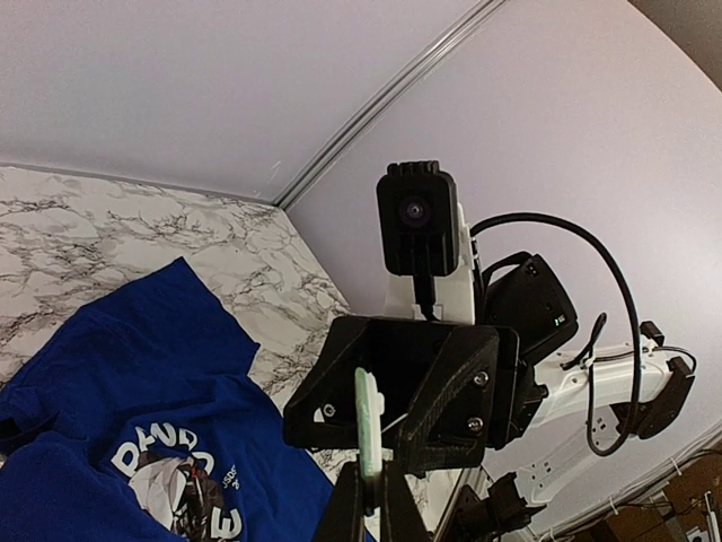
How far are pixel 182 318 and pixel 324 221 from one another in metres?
0.505

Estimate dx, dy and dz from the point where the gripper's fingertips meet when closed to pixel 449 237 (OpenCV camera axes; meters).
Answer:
(0.037, -0.072, 0.082)

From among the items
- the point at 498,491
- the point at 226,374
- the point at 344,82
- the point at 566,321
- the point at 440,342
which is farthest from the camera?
the point at 344,82

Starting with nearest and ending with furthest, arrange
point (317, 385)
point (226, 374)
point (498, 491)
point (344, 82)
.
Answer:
point (317, 385) → point (226, 374) → point (498, 491) → point (344, 82)

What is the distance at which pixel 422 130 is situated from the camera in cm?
77.4

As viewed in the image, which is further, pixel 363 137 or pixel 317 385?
pixel 363 137

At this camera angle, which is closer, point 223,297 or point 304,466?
point 304,466

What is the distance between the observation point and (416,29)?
2.178 ft

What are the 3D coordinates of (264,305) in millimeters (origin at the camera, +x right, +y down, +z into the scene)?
(-164, 42, 587)

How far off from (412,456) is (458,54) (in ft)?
2.783

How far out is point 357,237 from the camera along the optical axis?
84.6 centimetres

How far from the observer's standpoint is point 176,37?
0.391 meters

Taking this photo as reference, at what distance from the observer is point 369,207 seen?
83.3cm

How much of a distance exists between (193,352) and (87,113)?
14.01 inches

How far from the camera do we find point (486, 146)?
718 millimetres

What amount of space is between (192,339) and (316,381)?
0.344 metres

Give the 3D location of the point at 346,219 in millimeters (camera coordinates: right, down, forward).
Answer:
(-49, -134, 858)

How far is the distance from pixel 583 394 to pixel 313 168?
0.747m

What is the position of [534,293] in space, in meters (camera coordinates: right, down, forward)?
(0.110, 0.010, 0.237)

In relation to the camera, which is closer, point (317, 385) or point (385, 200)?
point (317, 385)

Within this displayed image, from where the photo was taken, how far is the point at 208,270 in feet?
1.743

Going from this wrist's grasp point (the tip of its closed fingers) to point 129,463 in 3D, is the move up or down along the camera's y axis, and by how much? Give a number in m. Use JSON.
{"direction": "down", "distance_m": 0.101}

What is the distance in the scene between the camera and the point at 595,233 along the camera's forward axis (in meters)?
0.636

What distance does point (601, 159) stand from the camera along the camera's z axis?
0.620 meters

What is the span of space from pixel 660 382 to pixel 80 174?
78.3cm

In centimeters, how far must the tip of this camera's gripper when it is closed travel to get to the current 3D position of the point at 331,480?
39.7

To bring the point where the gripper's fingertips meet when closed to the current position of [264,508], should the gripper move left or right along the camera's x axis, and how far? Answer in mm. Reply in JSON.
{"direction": "left", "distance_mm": 108}
